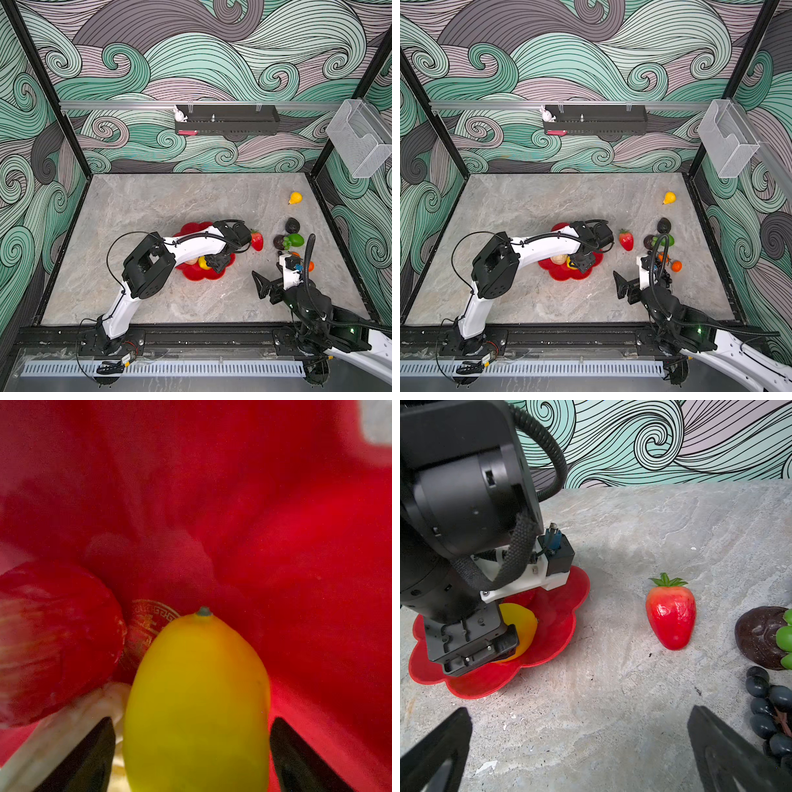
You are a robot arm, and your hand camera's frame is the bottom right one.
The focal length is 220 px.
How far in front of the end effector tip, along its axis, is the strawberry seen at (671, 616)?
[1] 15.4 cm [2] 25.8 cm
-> 1
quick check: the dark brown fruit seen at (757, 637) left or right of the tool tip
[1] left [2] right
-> 2
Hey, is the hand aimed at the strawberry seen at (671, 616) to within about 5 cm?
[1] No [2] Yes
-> 1
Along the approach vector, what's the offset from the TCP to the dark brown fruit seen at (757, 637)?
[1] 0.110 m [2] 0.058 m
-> 1
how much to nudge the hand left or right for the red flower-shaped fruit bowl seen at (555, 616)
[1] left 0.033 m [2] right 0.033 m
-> 1
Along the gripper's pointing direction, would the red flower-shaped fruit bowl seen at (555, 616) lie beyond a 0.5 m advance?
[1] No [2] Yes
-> 1
